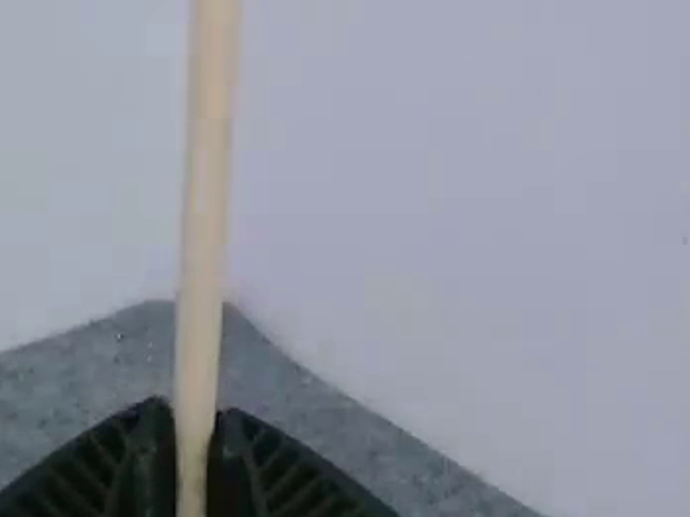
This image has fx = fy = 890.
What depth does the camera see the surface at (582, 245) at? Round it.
approx. 16 inches
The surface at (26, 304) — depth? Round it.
approx. 21 inches
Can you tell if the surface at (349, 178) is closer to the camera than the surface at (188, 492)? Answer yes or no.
no
